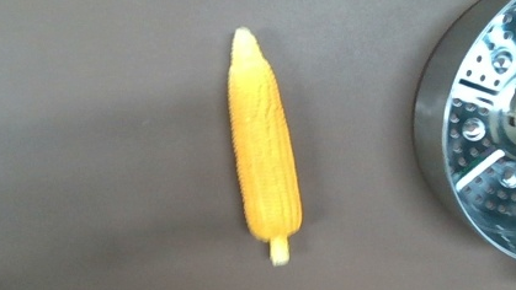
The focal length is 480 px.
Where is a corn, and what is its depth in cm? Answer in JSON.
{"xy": [260, 135], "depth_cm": 40.8}
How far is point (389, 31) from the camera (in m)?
0.410
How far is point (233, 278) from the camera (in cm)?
48.1
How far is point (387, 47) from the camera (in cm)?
41.3
